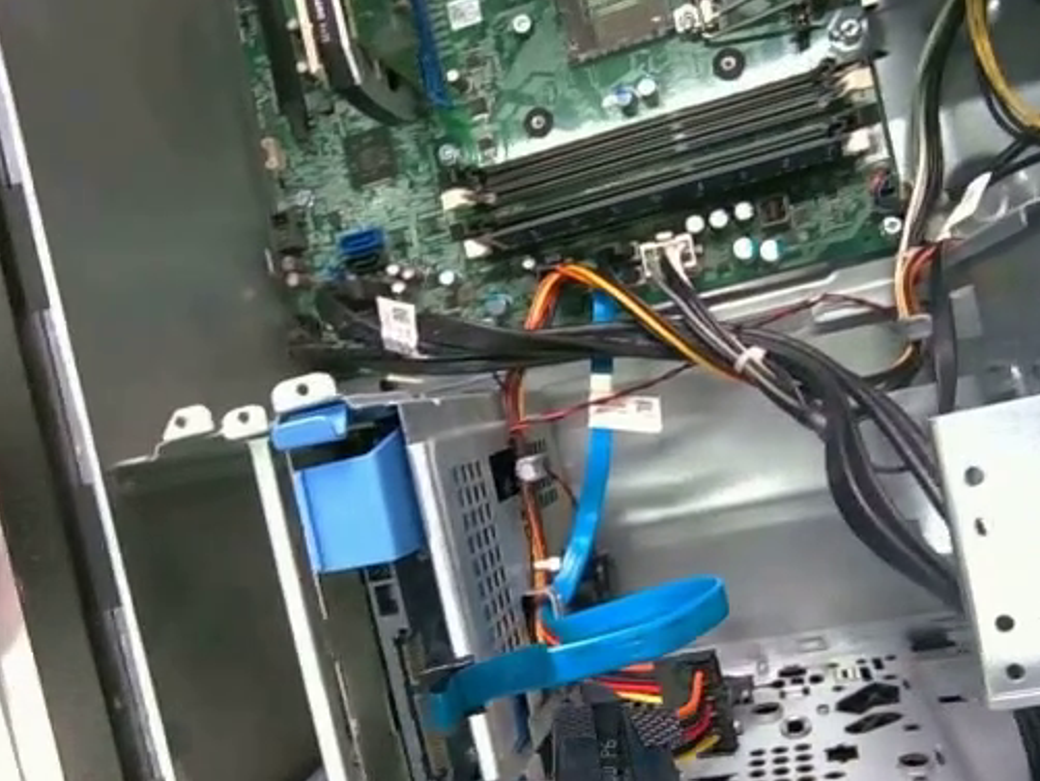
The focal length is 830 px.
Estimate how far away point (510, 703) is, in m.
0.230
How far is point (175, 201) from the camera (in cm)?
28.0
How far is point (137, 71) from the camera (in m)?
0.274
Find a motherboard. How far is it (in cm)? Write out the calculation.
Pixel: (496, 100)
Endpoints: (260, 124), (883, 124)
Apparent span = 883 - 260 = 623 px
Real span ≈ 25.2 cm
Distance = focal length * real span / apparent span = 830 * 25.2 / 623 = 33.6 cm
